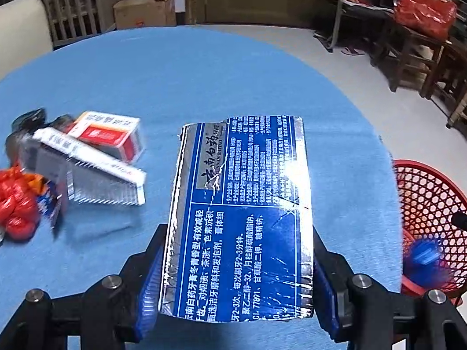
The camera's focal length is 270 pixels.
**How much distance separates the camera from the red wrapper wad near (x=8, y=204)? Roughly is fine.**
0.21 m.

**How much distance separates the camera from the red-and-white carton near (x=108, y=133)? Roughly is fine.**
0.28 m.

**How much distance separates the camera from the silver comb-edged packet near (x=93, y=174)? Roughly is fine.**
0.22 m.

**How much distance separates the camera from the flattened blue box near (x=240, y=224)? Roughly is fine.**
0.09 m.

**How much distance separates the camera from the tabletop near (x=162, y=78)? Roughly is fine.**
0.45 m.

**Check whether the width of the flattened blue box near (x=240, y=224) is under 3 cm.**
No.

